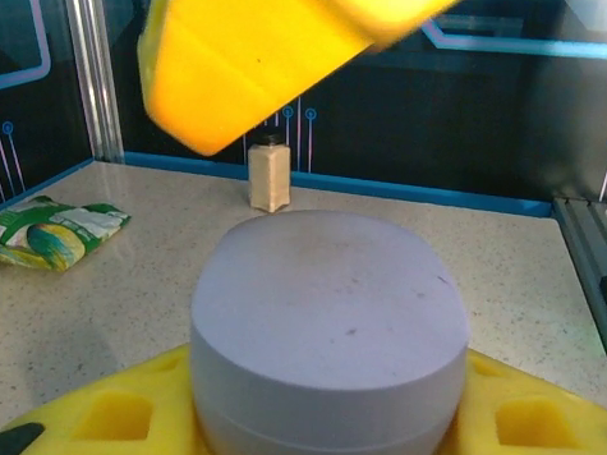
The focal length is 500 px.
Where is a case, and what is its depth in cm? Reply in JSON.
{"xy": [329, 349], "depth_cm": 5.7}
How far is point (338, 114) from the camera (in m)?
0.748
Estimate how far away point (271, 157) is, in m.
0.612
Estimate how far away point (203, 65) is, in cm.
9.3
